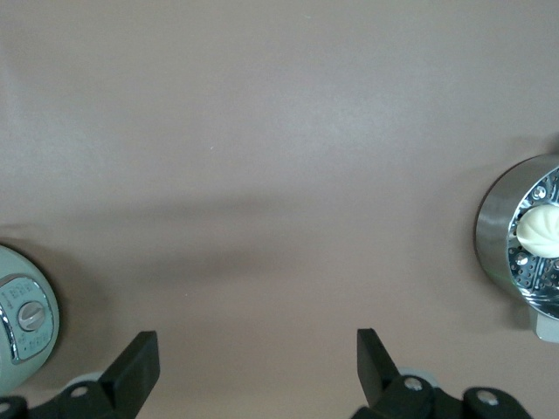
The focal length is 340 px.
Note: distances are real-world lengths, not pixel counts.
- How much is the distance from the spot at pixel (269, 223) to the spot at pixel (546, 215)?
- roughly 41.4 centimetres
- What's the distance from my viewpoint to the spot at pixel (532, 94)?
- roughly 48.7 centimetres
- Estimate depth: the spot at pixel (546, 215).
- roughly 49.8 centimetres
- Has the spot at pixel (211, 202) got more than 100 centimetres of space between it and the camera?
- no
